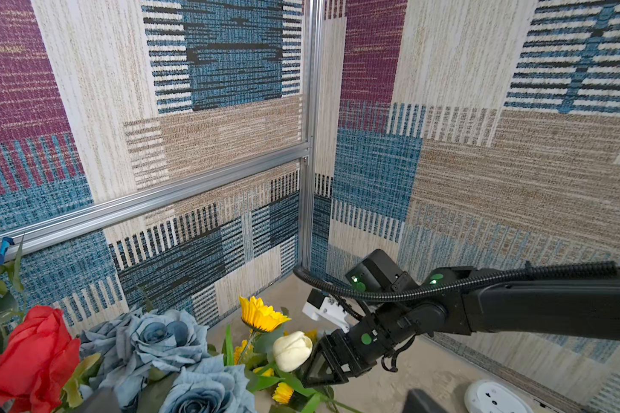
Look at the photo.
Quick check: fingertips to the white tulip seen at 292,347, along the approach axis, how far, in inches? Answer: about 6.6 inches
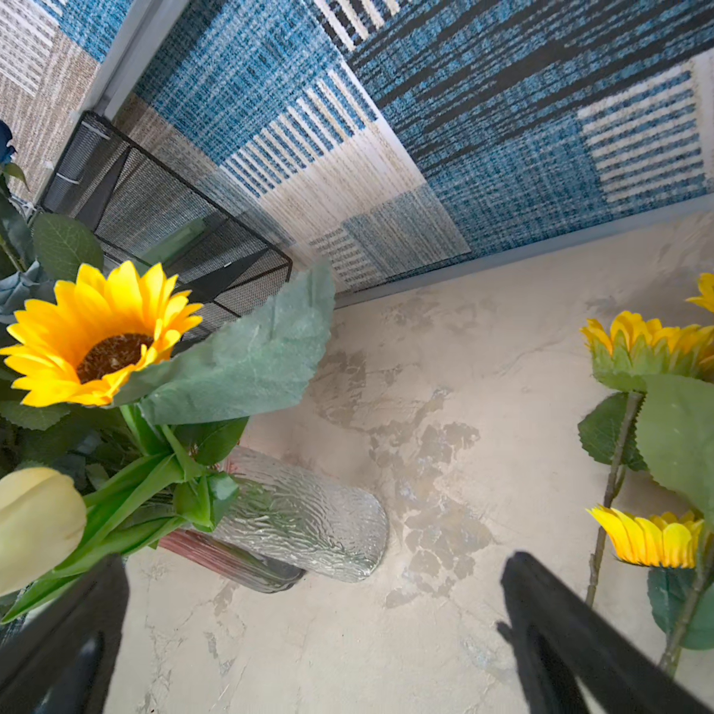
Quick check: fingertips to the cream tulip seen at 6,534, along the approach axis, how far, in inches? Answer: about 1.1 inches
